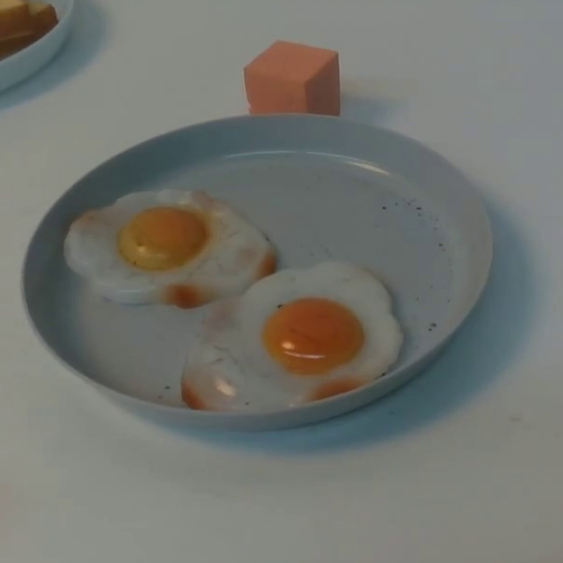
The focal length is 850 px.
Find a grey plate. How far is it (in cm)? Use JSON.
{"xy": [447, 201], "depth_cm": 36.3}
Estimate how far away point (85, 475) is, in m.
0.28
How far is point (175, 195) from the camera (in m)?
0.38
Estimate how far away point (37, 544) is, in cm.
26.6
